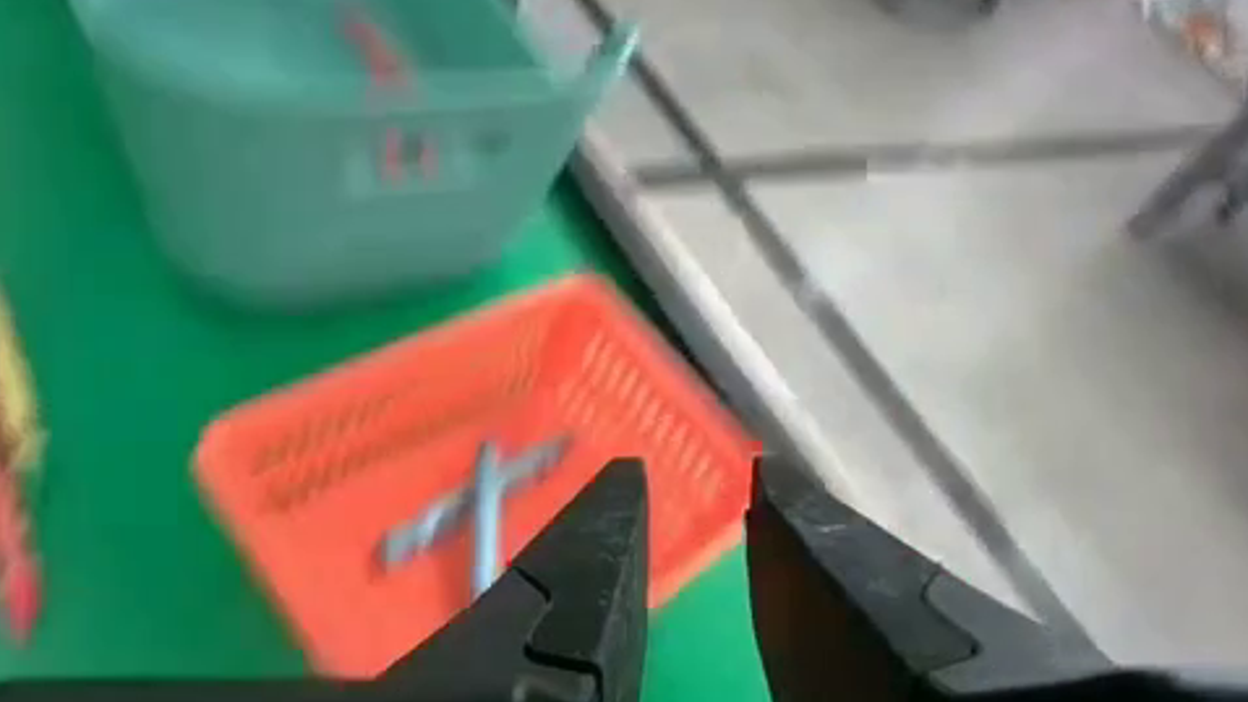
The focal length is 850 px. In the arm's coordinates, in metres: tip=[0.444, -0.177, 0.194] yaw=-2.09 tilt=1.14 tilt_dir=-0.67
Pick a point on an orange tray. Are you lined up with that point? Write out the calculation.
Orange tray: pixel (458, 457)
Where the gripper would land, going straight down: below the picture
Offset right in the picture ≈ -0.021 m
Offset up in the picture ≈ 0.132 m
Picture right, in the arm's axes = (cos(yaw), sin(yaw)) = (cos(-2.09), sin(-2.09)) = (-0.496, -0.868)
Picture up, in the arm's axes = (-sin(yaw), cos(yaw)) = (0.868, -0.496)
Move = offset right × picture right + offset up × picture up = -0.021 × (-0.496, -0.868) + 0.132 × (0.868, -0.496) = (0.125, -0.047) m
Goal = tip + move = (0.444, -0.177) + (0.125, -0.047) = (0.569, -0.224) m
Length of the move = √(0.125² + (-0.047)²) = 0.134 m
Lined up (within 0.02 m)? 0.134 ≥ 0.02, so no
